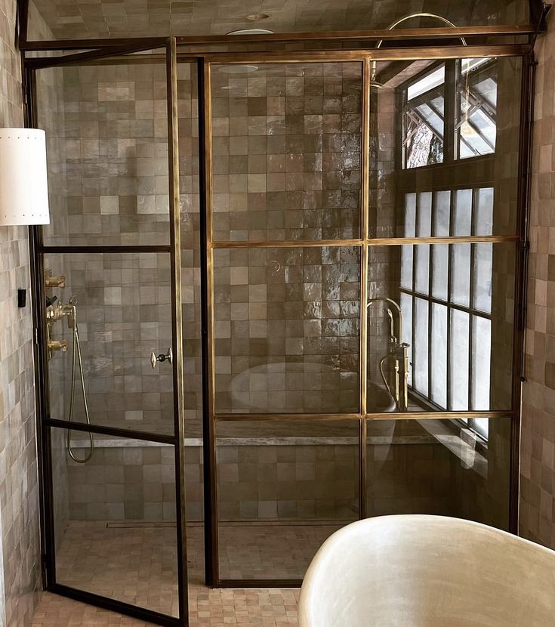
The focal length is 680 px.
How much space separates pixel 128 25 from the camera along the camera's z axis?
9.46 ft

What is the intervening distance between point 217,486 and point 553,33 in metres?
2.26

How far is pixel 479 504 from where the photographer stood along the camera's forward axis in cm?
295

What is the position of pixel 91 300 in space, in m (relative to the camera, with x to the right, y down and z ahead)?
(-0.74, -0.05, 2.72)

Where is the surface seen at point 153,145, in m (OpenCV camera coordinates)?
(-0.47, -0.64, 2.59)

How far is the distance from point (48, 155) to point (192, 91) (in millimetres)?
639

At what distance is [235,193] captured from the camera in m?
2.80

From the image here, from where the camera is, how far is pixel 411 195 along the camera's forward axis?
278cm

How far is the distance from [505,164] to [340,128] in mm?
687

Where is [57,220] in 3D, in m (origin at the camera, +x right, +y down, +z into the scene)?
(-0.87, -0.37, 2.70)

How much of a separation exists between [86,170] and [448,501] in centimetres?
203

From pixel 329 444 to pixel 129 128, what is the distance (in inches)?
60.2

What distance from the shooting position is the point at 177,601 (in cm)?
273

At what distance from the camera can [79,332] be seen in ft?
9.04

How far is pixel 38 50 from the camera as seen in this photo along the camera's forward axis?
270 centimetres

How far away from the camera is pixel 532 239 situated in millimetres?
2768

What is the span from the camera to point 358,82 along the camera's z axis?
8.96 feet

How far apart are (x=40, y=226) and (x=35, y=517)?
1.20m
